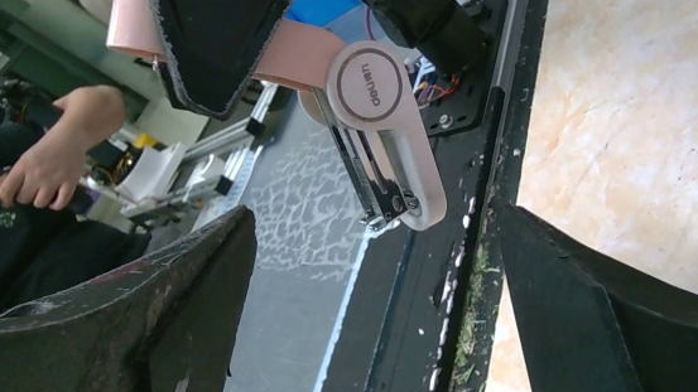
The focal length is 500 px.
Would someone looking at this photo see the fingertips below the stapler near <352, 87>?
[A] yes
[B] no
A
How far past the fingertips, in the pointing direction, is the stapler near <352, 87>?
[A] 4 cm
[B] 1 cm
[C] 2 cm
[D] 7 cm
C
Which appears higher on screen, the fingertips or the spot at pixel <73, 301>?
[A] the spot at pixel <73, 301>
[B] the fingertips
B
